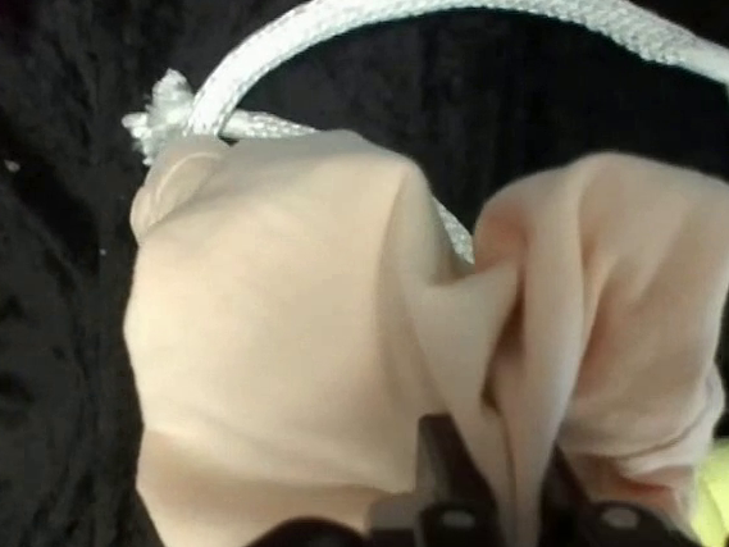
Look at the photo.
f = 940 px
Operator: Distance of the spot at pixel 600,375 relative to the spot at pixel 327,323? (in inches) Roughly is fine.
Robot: 2 inches
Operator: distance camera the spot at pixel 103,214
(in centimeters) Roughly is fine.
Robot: 35 centimeters
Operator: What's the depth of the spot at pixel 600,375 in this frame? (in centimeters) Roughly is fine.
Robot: 16 centimeters
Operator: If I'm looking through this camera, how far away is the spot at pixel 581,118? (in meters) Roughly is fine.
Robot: 0.36 meters
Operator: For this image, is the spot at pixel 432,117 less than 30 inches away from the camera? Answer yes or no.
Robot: Yes
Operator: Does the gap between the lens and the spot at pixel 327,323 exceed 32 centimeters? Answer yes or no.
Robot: No
